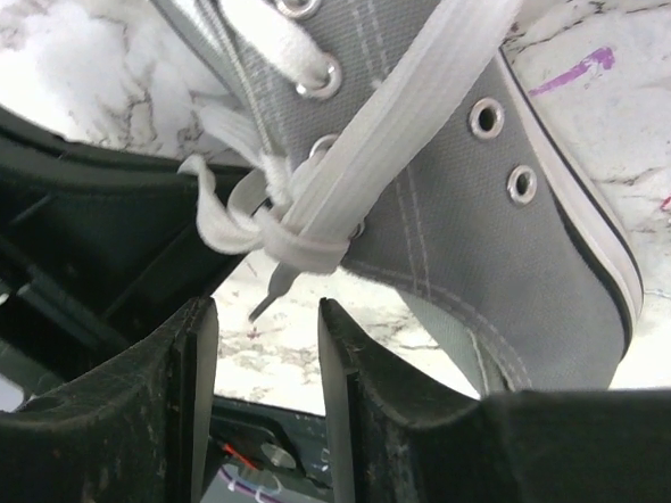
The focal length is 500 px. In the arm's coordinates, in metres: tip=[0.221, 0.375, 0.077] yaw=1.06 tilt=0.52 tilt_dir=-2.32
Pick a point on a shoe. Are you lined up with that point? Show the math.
Shoe: at (399, 145)
Going straight down, the gripper lands at: (351, 196)
Offset right in the image: about 0.031 m
Offset up in the image: about 0.065 m
Image right, in the arm's axes = (cos(yaw), sin(yaw)) = (cos(1.06), sin(1.06)) = (0.489, 0.872)
Image up, in the arm's axes = (-sin(yaw), cos(yaw)) = (-0.872, 0.489)
Move = offset right * image right + offset up * image up = 0.031 * (0.489, 0.872) + 0.065 * (-0.872, 0.489) = (-0.042, 0.059) m
Target = tip + move = (0.221, 0.375) + (-0.042, 0.059) = (0.179, 0.434) m
Distance to move = sqrt((-0.042)^2 + 0.059^2) = 0.072 m
Lined up (within 0.02 m)? 0.072 >= 0.02, so no
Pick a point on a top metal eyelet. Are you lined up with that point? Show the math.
Top metal eyelet: at (303, 10)
Going straight down, the gripper lands at: (351, 196)
Offset right in the image: about 0.009 m (measured in the arm's xy plane; from this camera angle, the point appears left of the landing spot)
Offset up in the image: about 0.085 m
Image right, in the arm's axes = (cos(yaw), sin(yaw)) = (cos(1.06), sin(1.06)) = (0.489, 0.872)
Image up, in the arm's axes = (-sin(yaw), cos(yaw)) = (-0.872, 0.489)
Move = offset right * image right + offset up * image up = 0.009 * (0.489, 0.872) + 0.085 * (-0.872, 0.489) = (-0.070, 0.049) m
Target = tip + move = (0.221, 0.375) + (-0.070, 0.049) = (0.151, 0.424) m
Distance to move = sqrt((-0.070)^2 + 0.049^2) = 0.085 m
Lined up (within 0.02 m)? 0.085 >= 0.02, so no
